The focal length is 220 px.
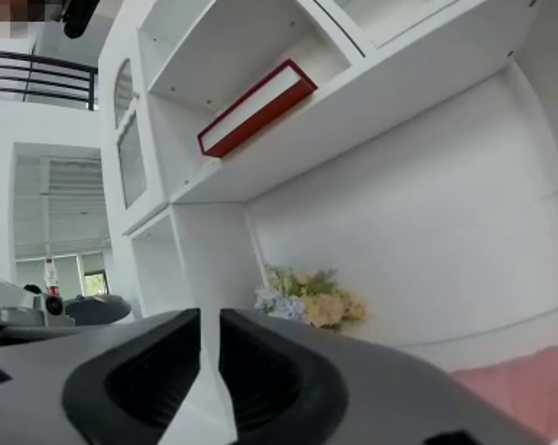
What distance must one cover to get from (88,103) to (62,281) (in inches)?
178.74

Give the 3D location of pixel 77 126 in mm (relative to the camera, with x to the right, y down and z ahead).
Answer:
(-1727, -840, 1266)

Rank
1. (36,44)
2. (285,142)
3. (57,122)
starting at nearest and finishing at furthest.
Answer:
1. (285,142)
2. (57,122)
3. (36,44)

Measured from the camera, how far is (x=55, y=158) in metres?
1.23

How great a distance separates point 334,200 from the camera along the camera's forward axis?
478 millimetres

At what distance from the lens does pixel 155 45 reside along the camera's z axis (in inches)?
19.01

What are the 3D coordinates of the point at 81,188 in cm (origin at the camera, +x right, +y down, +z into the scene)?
(-247.5, -39.2, 202.1)

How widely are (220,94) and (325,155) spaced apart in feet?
1.17

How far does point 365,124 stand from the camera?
1.120 ft

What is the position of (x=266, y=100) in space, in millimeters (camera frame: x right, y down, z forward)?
(-8, -139, 229)

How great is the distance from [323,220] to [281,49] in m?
0.43

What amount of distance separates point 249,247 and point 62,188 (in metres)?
2.87

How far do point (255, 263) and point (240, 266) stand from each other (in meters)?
0.05

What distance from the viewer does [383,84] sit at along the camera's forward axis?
23.4 centimetres

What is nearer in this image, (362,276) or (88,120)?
(362,276)

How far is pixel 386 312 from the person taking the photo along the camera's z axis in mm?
436

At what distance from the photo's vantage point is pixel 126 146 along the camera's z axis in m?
0.51

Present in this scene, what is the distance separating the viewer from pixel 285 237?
21.55 inches

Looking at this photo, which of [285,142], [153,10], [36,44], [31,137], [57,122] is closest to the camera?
[285,142]

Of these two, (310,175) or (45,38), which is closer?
(310,175)

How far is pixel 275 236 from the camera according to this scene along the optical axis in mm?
561

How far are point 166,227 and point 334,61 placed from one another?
56.3cm
